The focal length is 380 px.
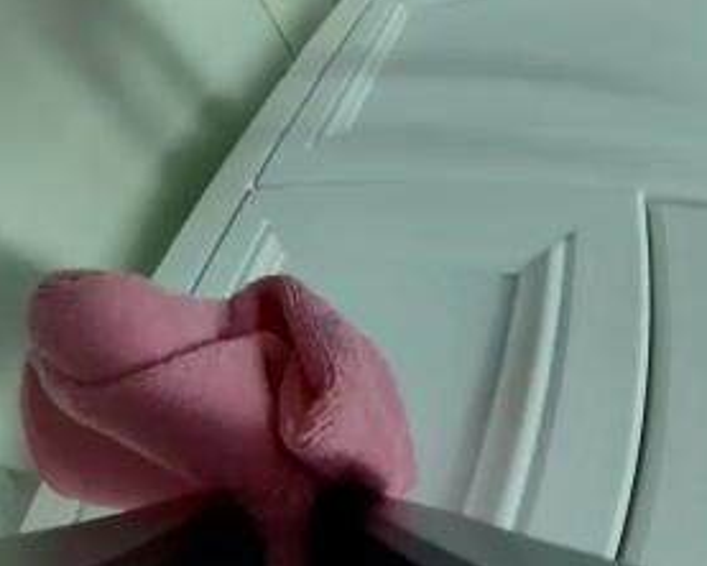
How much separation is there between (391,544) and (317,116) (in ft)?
0.90

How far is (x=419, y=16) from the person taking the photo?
1.106 ft

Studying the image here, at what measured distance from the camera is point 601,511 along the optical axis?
102 millimetres

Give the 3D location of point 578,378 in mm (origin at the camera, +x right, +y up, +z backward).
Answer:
(80, -33, -128)

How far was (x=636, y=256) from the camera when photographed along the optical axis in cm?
14.7

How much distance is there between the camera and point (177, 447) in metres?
0.09

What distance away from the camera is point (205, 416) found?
0.292ft

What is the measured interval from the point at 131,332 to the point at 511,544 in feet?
0.34

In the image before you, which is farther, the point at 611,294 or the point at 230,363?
the point at 611,294

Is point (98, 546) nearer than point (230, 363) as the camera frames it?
Yes

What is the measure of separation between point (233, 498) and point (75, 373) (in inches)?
2.14

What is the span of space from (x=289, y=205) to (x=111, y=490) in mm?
177

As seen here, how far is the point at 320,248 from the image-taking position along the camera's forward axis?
200 millimetres

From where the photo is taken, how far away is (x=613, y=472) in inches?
4.22

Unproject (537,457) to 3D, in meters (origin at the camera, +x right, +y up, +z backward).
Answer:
(0.062, -0.057, -0.118)

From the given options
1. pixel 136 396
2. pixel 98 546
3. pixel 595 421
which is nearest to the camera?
pixel 98 546

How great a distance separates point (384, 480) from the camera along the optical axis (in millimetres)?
101

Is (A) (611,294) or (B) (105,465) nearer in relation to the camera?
(B) (105,465)

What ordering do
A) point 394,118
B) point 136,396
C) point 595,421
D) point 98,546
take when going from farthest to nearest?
point 394,118 > point 595,421 > point 136,396 > point 98,546

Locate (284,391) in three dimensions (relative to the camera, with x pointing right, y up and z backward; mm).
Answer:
(-18, -28, -97)

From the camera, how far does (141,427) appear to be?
0.09 m

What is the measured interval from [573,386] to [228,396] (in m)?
0.12

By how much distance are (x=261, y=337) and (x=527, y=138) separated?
183 mm
